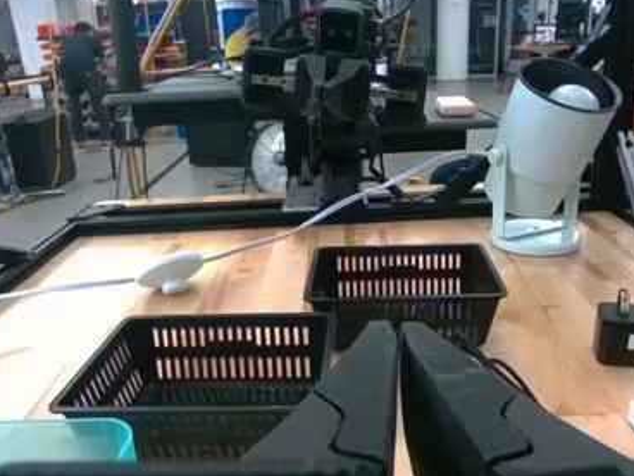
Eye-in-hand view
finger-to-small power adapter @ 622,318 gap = 0.330 metres
